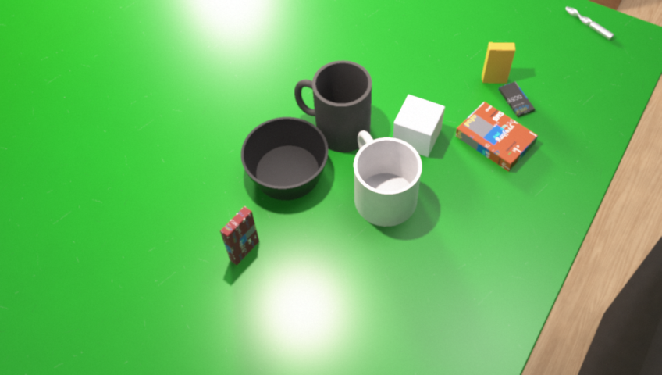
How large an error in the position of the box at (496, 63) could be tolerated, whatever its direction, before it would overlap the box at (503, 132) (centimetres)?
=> about 4.8 centimetres
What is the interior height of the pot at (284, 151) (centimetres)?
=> about 4.6 centimetres
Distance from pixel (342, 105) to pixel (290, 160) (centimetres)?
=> about 12.3 centimetres
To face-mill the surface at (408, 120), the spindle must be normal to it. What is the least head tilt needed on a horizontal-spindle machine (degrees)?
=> about 90°
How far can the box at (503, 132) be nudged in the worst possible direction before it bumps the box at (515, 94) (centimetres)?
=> about 2.0 centimetres
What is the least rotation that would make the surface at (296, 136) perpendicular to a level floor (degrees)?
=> about 15°
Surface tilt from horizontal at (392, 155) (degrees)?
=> about 90°
